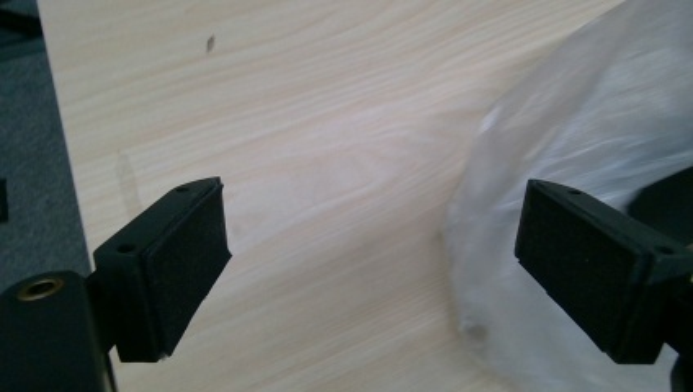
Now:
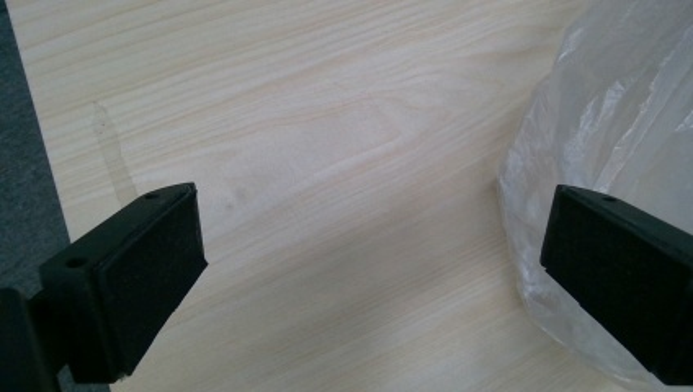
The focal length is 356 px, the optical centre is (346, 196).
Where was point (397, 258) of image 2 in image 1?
[367, 287]
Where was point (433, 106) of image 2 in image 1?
[403, 157]
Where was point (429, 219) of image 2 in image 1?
[395, 254]
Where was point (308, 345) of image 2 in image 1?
[288, 361]
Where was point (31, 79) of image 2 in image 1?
[68, 131]
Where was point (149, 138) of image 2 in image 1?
[162, 181]
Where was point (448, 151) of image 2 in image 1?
[414, 195]
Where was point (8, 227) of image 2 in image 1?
[18, 254]
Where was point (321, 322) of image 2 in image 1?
[300, 341]
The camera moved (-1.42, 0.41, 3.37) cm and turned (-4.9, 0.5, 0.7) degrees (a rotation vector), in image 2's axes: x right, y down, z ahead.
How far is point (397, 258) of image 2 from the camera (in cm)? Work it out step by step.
Match in image 1: (367, 287)
Lens distortion: small
Corrected for the turn = (367, 287) rotated by (4.9, -0.5, -0.7) degrees = (364, 255)
Disparity in x = 364 - 397 = -33 px
Pixels from centre = 364 - 346 = 18 px
Depth = (focal length * move right - pixels from centre * move ahead) / disparity = (356 * (-1.42) - 18 * 3.37) / (-33) = (-505.52 - 60.66) / (-33) = -566.18 / (-33) = 17.2 cm
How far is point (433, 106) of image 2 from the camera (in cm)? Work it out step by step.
Match in image 1: (403, 157)
Lens distortion: small
Corrected for the turn = (403, 157) rotated by (4.9, -0.5, -0.7) degrees = (400, 125)
Disparity in x = 400 - 433 = -33 px
Pixels from centre = 400 - 346 = 54 px
Depth = (focal length * move right - pixels from centre * move ahead) / disparity = (356 * (-1.42) - 54 * 3.37) / (-33) = (-505.52 - 181.98) / (-33) = -687.5 / (-33) = 20.8 cm
